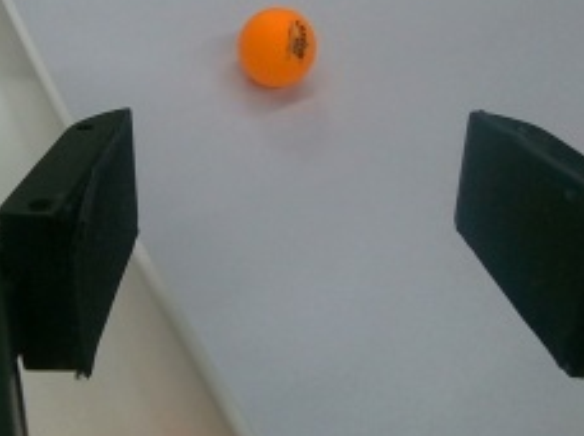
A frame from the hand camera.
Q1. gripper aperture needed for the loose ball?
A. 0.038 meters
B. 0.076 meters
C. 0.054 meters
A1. A.

